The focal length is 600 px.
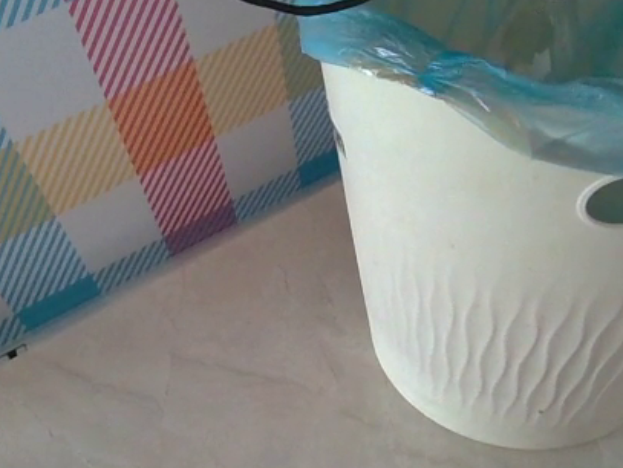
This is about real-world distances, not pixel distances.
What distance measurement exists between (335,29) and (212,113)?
0.354 m

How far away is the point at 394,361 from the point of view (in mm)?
443

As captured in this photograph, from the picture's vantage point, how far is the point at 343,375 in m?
0.489

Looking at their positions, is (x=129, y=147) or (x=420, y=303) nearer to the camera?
(x=420, y=303)

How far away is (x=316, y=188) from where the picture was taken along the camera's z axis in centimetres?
65.6

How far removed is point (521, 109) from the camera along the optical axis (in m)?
0.210

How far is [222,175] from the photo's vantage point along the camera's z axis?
0.645 metres

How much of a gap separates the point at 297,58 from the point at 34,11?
257 mm

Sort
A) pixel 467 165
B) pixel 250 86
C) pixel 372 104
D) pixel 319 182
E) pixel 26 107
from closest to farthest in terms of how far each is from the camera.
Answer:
pixel 467 165 < pixel 372 104 < pixel 26 107 < pixel 250 86 < pixel 319 182

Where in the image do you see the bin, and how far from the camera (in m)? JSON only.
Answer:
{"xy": [498, 300], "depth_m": 0.299}

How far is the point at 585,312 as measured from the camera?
0.933 ft

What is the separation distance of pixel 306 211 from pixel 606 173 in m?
0.427

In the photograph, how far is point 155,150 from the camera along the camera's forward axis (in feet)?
1.898

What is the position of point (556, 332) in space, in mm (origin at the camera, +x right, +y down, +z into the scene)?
(118, 48, 301)

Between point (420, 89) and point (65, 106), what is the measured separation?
0.371 metres

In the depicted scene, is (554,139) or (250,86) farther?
(250,86)

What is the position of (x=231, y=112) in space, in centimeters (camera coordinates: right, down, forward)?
(-8.0, -12.1, 60.6)

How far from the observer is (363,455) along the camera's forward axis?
440mm
